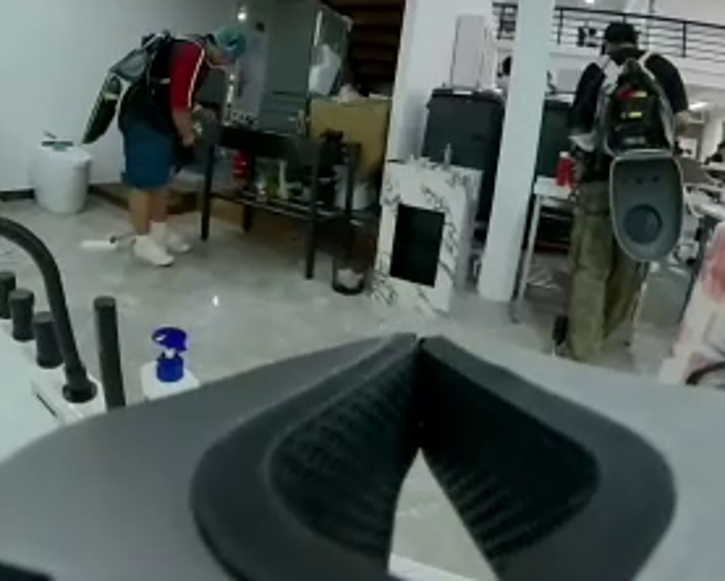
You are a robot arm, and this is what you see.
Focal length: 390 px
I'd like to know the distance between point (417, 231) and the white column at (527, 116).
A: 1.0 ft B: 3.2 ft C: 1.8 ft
B
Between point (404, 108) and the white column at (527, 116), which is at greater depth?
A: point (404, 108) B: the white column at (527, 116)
A
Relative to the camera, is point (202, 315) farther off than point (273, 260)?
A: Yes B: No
B
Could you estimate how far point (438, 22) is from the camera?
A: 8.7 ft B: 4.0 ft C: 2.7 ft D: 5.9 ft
A
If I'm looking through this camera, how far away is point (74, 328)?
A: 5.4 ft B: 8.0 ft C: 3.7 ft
A
